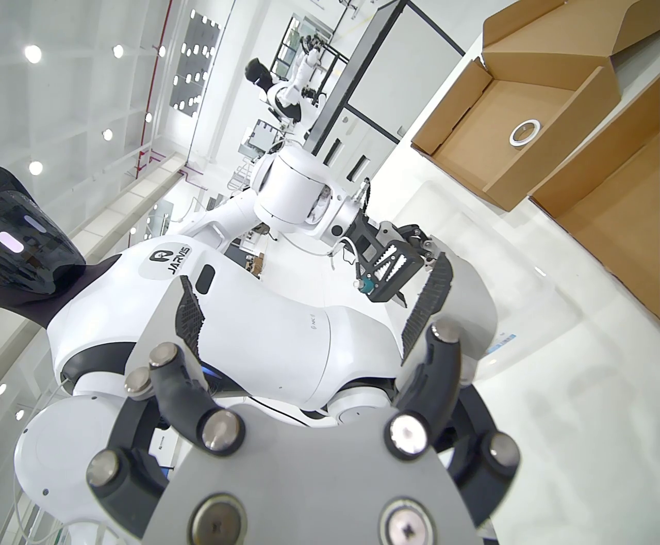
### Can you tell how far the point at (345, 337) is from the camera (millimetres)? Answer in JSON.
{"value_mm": 505}

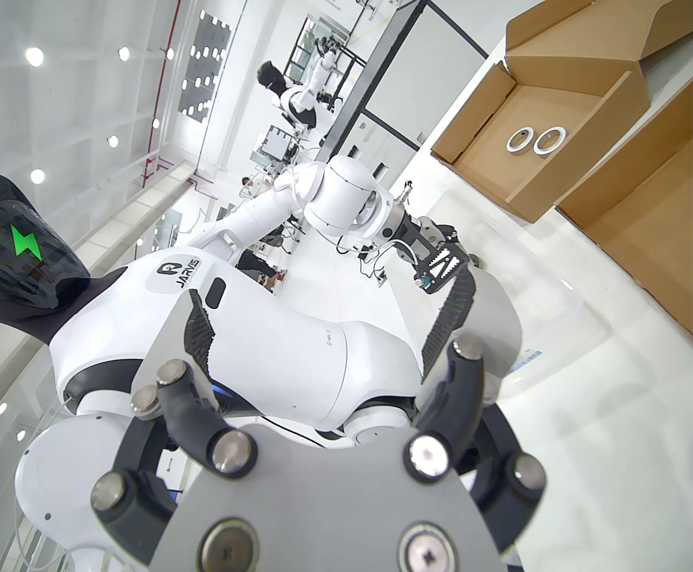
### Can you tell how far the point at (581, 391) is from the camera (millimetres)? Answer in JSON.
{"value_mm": 262}

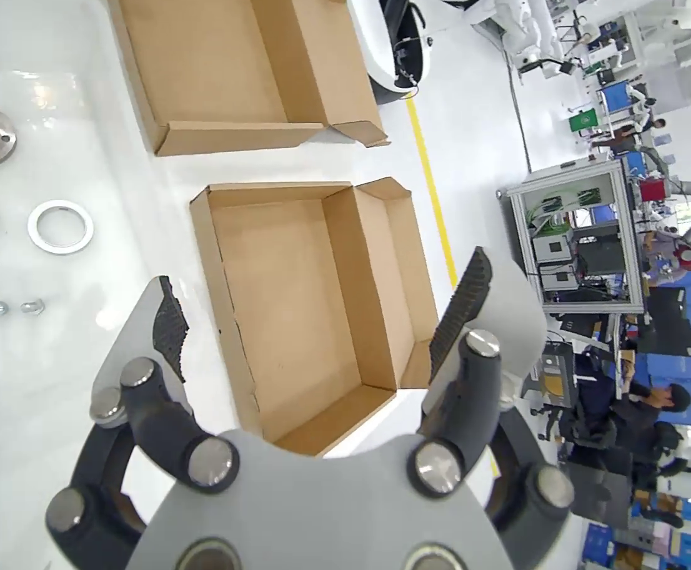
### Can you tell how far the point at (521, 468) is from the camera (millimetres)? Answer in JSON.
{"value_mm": 74}

